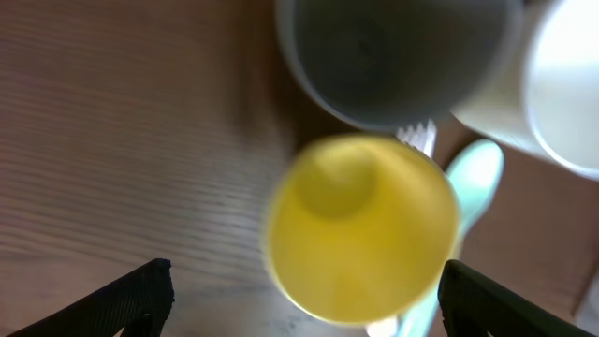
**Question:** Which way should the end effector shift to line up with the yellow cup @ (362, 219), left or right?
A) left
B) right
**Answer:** B

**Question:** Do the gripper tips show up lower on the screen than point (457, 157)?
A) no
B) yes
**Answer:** B

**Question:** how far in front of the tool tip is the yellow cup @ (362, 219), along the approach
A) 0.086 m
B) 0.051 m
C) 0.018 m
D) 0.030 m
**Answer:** A

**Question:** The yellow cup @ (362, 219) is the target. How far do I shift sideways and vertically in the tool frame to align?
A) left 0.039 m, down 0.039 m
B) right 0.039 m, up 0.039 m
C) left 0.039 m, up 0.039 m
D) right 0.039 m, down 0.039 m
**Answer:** D

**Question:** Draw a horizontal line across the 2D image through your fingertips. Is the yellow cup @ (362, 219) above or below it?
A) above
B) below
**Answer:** A

